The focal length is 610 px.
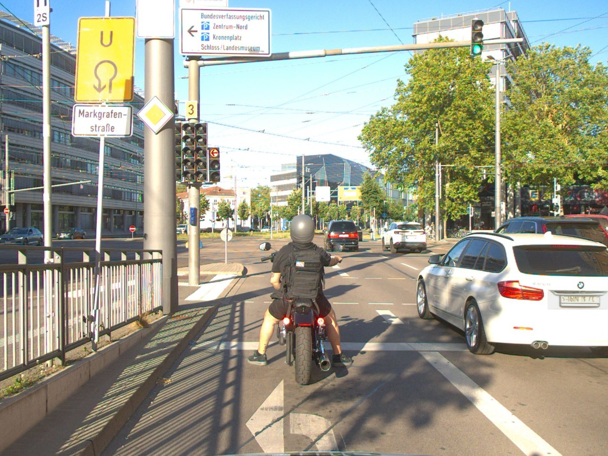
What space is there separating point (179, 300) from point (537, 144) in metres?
55.6

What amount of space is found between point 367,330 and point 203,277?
882 cm

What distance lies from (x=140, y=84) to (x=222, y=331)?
3.75 m

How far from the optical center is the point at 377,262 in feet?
79.2

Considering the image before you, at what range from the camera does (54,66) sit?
5.70 meters

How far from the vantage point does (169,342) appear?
728 centimetres

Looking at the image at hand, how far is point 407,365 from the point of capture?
6874mm

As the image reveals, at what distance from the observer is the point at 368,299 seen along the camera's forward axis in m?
12.6

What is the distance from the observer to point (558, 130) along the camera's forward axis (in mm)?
60820

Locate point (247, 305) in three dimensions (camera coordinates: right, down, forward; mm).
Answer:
(-1060, 1388, 11497)

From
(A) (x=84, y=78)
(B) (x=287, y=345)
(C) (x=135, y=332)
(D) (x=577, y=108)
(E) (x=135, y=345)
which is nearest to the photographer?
(B) (x=287, y=345)

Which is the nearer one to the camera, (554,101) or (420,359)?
(420,359)

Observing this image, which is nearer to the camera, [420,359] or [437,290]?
[420,359]

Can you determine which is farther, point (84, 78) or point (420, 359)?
point (420, 359)

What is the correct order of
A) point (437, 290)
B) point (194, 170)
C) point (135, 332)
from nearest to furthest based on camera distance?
1. point (135, 332)
2. point (437, 290)
3. point (194, 170)

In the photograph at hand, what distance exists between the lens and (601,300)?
6.40m

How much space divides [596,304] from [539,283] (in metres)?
0.63

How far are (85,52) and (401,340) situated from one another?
5.17 metres

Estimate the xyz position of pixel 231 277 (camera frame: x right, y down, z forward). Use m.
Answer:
(-2.00, 1.32, 17.03)

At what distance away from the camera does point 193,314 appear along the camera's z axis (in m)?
9.41

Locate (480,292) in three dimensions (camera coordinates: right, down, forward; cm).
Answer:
(214, 75, 746)

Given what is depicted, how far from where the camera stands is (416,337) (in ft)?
27.8

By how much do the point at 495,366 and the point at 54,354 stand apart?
4539 millimetres
